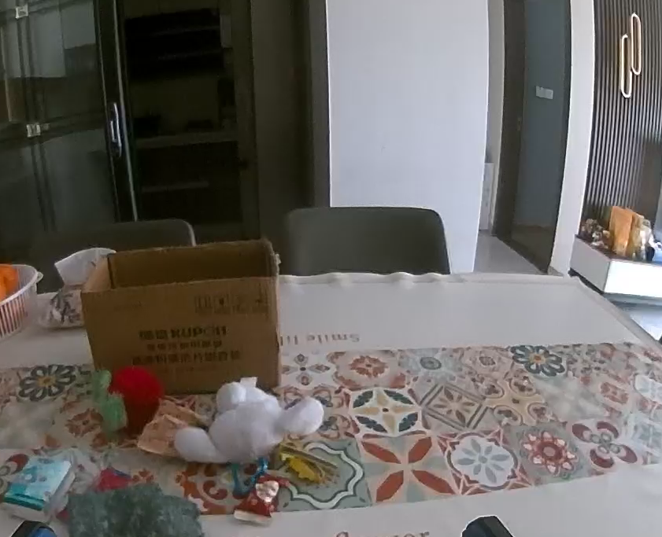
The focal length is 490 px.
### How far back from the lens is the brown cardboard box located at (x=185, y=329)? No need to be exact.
The brown cardboard box located at (x=185, y=329) sits about 0.54m away.

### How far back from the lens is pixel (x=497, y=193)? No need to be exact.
Pixel (x=497, y=193) sits about 3.83m away.

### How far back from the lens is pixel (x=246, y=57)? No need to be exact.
Pixel (x=246, y=57) sits about 1.76m away.

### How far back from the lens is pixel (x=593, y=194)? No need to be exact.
Pixel (x=593, y=194) sits about 2.73m away.

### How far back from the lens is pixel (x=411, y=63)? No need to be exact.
Pixel (x=411, y=63) sits about 1.63m away.

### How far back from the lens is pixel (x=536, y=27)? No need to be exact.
Pixel (x=536, y=27) sits about 3.07m away.

